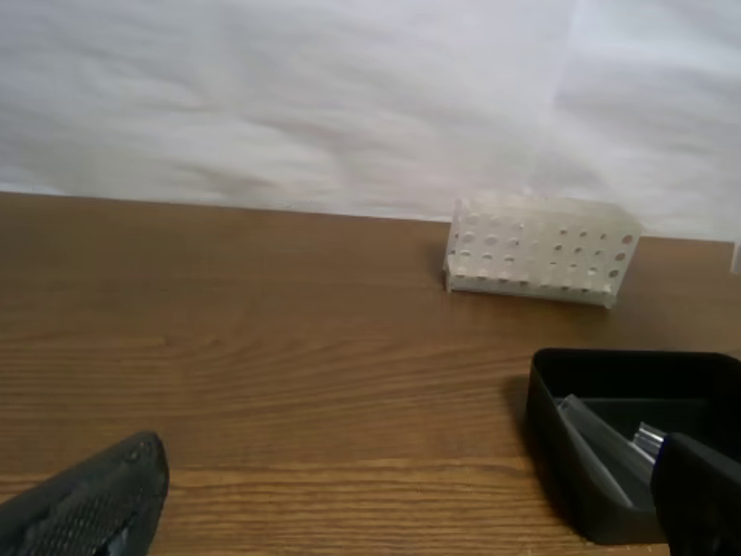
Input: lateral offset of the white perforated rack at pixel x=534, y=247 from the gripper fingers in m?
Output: 0.10 metres to the right.
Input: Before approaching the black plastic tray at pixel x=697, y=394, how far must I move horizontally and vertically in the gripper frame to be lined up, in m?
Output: 0.22 metres to the right and 0.19 metres down.
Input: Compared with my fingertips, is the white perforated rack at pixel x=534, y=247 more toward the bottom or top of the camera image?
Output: Top.
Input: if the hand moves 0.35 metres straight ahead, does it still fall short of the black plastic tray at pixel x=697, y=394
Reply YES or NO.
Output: NO.
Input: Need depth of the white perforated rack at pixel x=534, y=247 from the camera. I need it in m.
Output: 0.49 metres.
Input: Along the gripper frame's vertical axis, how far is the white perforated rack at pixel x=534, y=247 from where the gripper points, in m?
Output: 0.12 metres down.
